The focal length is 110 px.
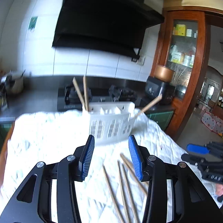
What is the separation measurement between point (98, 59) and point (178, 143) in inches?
79.29

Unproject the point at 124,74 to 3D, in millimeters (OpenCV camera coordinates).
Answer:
(148, -426, 1171)

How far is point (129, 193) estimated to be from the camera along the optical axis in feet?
0.721

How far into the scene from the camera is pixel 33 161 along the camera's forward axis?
0.237 metres

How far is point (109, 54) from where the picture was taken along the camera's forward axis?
0.980 m

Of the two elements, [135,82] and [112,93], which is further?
[135,82]

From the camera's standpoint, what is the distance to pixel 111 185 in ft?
0.796

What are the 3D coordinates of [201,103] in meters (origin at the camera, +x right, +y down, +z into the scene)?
(4.919, -0.447, 4.187)

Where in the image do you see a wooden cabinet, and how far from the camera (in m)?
(184,51), 0.870 m

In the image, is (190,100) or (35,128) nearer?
(35,128)

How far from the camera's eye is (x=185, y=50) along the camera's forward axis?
850 millimetres

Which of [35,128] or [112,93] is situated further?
[112,93]

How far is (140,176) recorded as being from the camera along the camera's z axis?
6.9 cm

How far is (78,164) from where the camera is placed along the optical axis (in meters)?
0.074

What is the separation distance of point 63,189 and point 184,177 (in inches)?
3.18

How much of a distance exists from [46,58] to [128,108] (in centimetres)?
86.7

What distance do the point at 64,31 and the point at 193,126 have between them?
3.632 meters

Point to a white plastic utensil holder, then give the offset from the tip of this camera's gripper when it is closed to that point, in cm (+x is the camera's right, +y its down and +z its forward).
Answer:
(113, 120), offset (0.5, -0.7, 19.7)

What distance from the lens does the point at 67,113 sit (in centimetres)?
51.1
